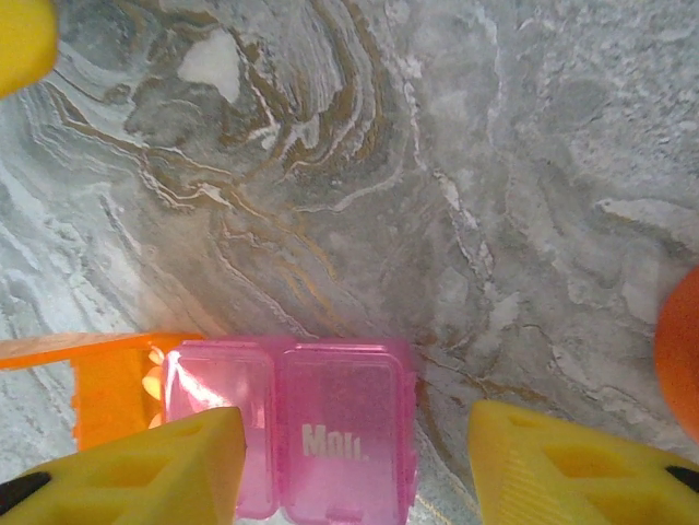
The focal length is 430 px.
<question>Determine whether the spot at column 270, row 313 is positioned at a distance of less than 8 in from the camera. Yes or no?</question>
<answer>Yes</answer>
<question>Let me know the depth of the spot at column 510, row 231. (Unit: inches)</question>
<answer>About 4.1 in from the camera.</answer>
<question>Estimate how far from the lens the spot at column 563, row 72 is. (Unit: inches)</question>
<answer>Estimated at 3.9 in.</answer>
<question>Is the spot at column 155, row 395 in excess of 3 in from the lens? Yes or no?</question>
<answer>Yes</answer>
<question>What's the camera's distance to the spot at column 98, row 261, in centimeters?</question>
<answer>The depth is 13.3 cm.</answer>
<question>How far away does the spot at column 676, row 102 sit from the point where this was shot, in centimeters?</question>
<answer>Estimated at 9.4 cm.</answer>
